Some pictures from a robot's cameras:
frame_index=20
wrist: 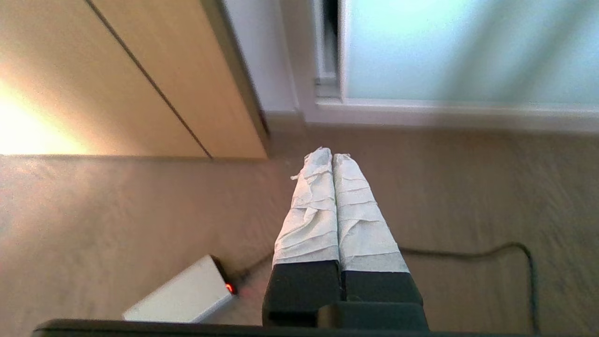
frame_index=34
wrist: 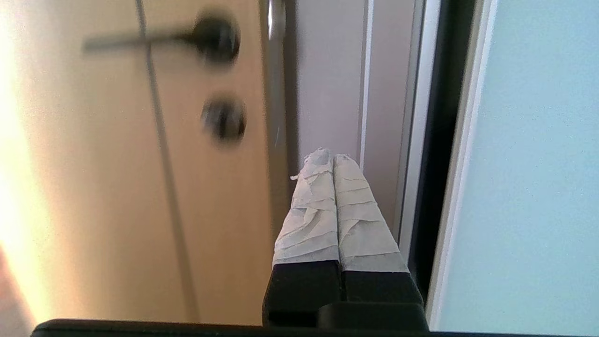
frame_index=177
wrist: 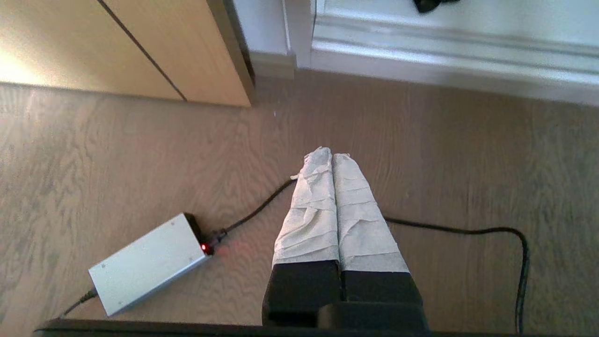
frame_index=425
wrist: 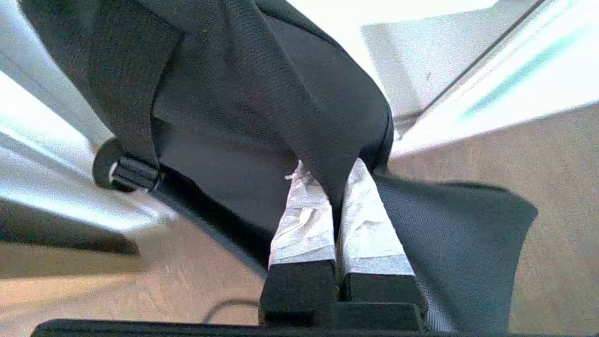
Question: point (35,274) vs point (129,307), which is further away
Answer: Point (129,307) is deeper.

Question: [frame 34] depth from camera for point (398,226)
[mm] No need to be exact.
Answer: Estimated at 412 mm.

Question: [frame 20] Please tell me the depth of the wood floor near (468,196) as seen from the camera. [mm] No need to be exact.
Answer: It's about 694 mm away.

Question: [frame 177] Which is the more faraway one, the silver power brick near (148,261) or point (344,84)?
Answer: I'd go with point (344,84).

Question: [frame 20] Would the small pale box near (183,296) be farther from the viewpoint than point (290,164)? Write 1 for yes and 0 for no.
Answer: 0

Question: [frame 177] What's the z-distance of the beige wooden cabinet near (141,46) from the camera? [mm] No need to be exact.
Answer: The beige wooden cabinet near (141,46) sits about 489 mm away.

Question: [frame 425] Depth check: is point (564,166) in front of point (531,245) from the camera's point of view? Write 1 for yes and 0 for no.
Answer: 0

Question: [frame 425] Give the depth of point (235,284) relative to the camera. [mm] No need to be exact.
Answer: The camera is 777 mm from point (235,284).

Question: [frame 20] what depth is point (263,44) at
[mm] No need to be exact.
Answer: About 575 mm.

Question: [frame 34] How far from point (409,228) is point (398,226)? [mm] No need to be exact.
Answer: Looks like 15 mm.

